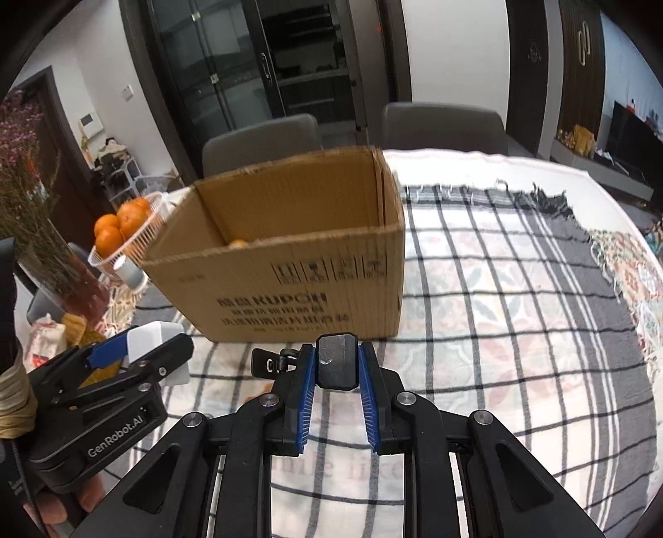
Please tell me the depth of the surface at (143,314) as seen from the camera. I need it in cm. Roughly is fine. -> 35 centimeters
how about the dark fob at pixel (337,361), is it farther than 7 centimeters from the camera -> yes
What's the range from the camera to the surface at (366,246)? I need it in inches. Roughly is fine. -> 6 inches
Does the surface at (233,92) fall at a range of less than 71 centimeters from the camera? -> no
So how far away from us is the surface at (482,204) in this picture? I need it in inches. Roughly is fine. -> 15 inches
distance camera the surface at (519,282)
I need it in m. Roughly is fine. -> 0.28 meters
